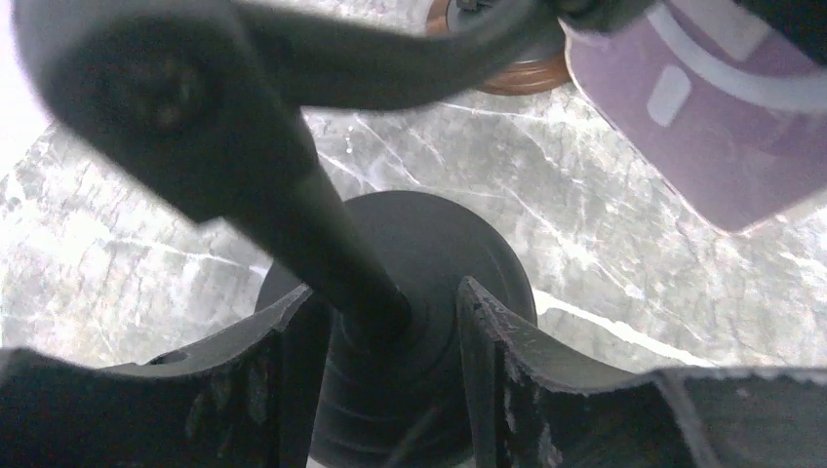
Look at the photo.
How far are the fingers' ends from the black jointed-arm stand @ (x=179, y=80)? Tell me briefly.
My estimate: 4.2 in.
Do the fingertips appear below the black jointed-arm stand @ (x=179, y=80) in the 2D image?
Yes.
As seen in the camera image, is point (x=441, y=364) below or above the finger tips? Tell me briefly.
Point (x=441, y=364) appears below the finger tips in the camera image.
